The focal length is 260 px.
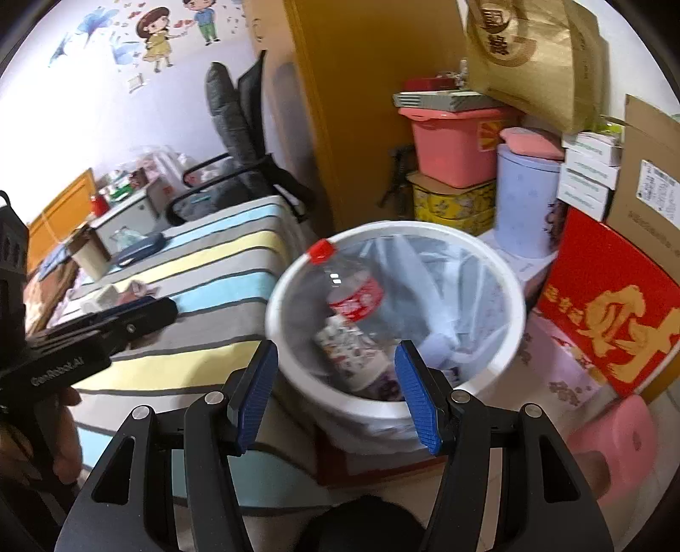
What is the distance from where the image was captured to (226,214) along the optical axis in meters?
0.479

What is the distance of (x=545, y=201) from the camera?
1.348 ft

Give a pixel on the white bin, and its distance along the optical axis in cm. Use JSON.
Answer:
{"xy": [511, 327], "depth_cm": 17.0}

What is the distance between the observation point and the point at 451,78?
0.470 meters

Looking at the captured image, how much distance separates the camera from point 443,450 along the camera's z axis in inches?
2.45

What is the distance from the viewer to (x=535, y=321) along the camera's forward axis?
1.745ft

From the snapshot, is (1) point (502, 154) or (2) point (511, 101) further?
(1) point (502, 154)

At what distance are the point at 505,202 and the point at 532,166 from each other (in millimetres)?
131

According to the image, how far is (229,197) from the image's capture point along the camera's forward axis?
1.968ft

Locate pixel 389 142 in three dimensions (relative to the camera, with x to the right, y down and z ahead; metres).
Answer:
(0.157, -0.388, 0.641)

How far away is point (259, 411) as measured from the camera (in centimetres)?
8.8

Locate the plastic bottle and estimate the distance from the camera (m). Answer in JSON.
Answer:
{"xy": [353, 297], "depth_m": 0.277}

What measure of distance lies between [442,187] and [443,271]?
0.407 meters

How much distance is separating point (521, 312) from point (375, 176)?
614 millimetres

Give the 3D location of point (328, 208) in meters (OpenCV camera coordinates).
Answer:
(-0.014, -0.218, 0.754)

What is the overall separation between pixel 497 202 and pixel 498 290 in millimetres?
474

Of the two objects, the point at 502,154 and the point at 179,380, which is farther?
the point at 502,154

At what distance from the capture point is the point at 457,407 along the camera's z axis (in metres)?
0.070

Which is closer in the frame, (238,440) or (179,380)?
(238,440)
